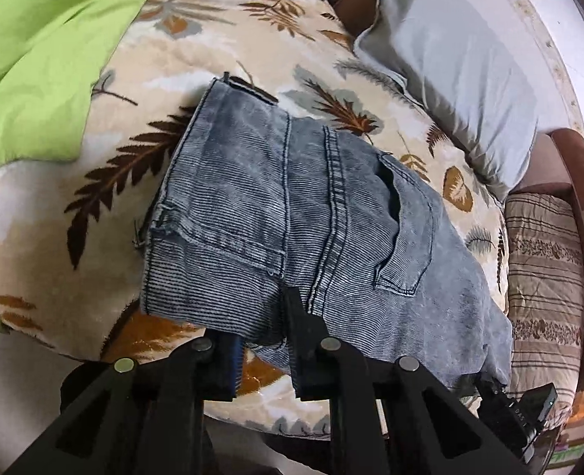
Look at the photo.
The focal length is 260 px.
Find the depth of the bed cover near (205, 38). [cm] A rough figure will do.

21 cm

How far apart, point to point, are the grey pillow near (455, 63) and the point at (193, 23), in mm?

516 mm

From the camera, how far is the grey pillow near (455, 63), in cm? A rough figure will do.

37 cm

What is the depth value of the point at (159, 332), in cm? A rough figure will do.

14 cm

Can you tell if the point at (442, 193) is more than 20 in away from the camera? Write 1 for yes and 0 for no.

0

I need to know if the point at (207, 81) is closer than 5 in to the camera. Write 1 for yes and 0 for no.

0

